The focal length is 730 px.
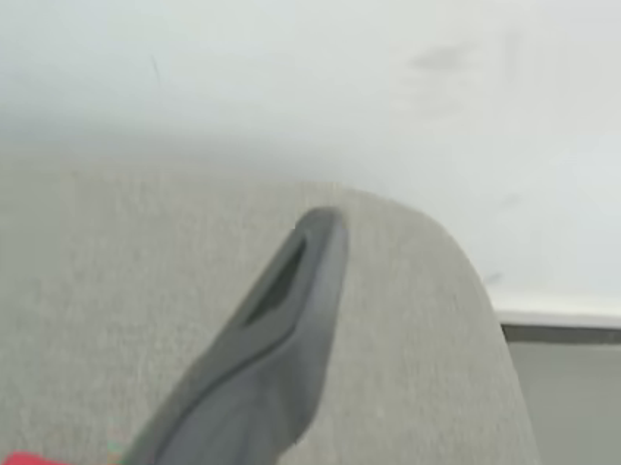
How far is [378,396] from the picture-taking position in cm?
33.3

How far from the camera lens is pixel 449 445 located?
0.327 metres

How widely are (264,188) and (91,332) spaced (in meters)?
0.122

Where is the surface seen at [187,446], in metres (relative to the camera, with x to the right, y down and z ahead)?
(-0.011, 0.020, 0.074)

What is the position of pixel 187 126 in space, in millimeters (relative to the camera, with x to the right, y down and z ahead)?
(-93, -84, 591)

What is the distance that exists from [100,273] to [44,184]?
0.197ft

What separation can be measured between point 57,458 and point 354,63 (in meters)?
0.357

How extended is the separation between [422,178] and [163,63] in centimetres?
23.5

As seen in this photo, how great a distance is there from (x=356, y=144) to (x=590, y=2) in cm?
22.4

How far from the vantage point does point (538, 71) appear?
0.552 metres

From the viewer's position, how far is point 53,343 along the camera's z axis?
31.3 centimetres

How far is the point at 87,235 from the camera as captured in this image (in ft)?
1.161

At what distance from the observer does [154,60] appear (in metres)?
0.545

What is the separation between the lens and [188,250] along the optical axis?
14.23 inches

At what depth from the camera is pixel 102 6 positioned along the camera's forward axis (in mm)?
513

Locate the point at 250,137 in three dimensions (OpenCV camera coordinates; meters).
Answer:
(-0.047, -0.078, 0.600)

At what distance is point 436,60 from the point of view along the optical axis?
54.6 cm
